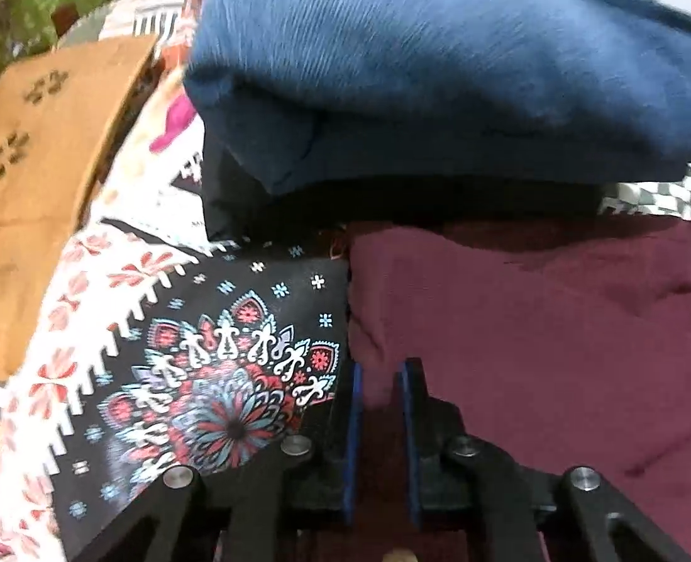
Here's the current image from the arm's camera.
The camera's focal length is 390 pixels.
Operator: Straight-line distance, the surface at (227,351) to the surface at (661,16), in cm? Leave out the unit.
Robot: 26
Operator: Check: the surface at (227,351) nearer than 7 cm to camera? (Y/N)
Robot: N
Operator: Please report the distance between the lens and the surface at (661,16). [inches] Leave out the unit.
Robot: 4
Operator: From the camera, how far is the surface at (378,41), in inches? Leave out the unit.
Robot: 3
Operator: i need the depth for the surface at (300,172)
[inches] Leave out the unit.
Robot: 6
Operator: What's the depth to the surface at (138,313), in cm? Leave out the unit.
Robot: 16
